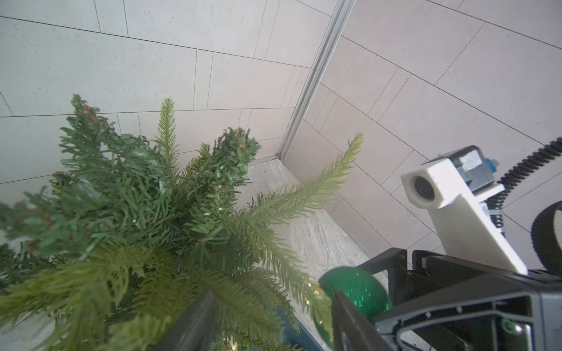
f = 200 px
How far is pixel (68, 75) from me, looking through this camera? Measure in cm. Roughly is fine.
33 centimetres.
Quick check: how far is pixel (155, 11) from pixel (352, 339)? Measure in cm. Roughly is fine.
48 centimetres.
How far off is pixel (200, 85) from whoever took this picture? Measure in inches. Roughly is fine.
18 inches.
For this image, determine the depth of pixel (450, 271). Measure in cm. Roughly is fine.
15 centimetres.
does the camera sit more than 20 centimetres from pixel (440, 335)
No.
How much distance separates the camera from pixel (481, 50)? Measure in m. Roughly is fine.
0.40 metres.
